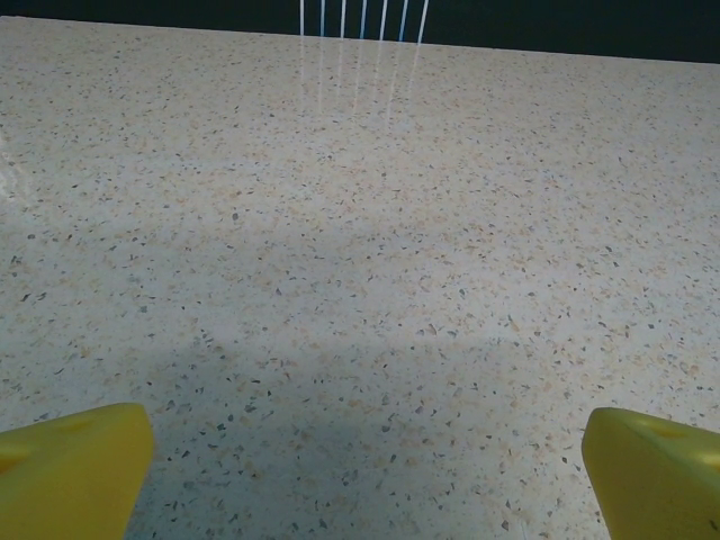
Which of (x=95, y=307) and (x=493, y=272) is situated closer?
(x=95, y=307)

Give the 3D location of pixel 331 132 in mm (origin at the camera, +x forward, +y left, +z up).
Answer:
(299, 20, 94)

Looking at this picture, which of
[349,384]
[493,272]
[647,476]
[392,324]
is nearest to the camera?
[647,476]

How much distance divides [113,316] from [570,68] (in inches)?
16.99

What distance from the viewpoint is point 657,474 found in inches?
2.82

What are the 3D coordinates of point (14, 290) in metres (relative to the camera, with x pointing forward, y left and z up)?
(0.194, 0.155, -0.010)

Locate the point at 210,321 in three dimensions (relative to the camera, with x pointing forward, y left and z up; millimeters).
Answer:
(193, 66, -23)

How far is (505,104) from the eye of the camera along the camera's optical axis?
34.9 cm

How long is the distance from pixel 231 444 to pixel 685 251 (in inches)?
10.49

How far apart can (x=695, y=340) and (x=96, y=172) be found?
0.331 metres

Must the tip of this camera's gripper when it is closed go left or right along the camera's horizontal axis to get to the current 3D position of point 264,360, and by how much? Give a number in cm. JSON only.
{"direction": "left", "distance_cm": 4.1}

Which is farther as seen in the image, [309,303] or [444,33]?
[444,33]

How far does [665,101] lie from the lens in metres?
0.381

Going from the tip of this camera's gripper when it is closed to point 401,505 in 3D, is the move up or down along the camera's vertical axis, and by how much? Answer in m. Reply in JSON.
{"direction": "down", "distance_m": 0.048}

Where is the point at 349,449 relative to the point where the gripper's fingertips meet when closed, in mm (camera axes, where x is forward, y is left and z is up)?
(70, 5, -33)

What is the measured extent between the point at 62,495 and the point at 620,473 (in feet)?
0.319

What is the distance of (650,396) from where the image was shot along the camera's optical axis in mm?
189

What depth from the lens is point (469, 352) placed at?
195mm

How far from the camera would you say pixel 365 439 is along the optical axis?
166 mm

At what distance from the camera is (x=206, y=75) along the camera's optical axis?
33.4 centimetres

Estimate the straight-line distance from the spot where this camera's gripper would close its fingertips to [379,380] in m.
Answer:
0.090

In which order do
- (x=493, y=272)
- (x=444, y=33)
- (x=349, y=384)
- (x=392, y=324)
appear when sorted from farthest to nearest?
(x=444, y=33) > (x=493, y=272) > (x=392, y=324) > (x=349, y=384)

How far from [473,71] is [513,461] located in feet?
1.091

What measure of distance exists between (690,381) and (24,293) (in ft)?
0.990

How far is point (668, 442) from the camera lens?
7.3 centimetres

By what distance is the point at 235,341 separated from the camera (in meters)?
0.188

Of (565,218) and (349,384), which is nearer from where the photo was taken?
(349,384)
